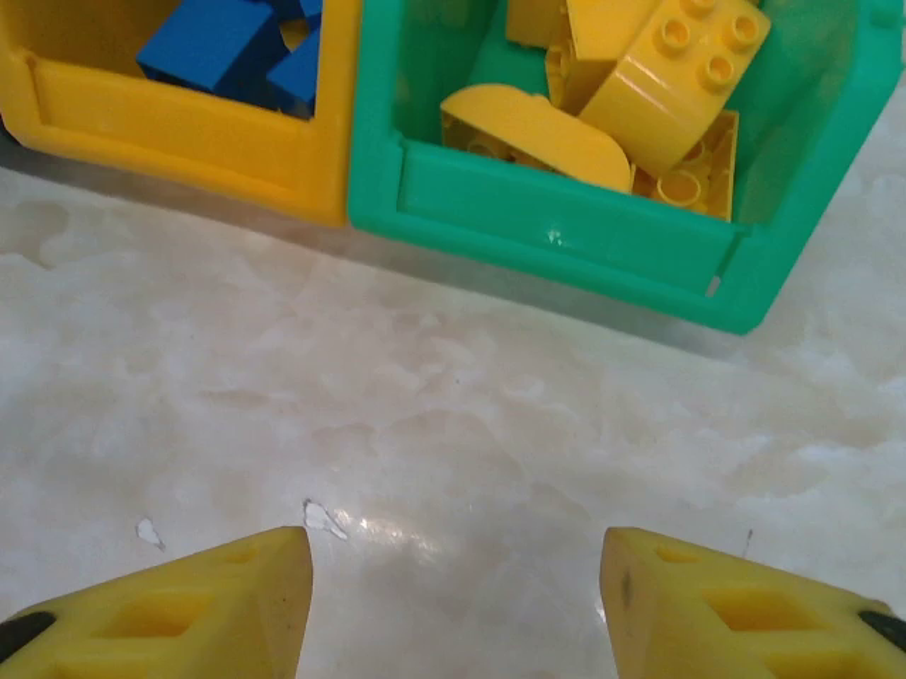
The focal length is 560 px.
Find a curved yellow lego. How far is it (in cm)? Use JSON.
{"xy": [496, 120], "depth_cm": 16.9}
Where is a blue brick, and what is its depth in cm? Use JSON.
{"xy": [293, 77], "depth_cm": 18.0}
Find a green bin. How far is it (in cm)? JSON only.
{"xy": [816, 88], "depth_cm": 13.3}
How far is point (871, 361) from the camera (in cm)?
17.5
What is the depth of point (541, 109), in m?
0.170
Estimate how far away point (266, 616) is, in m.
0.074
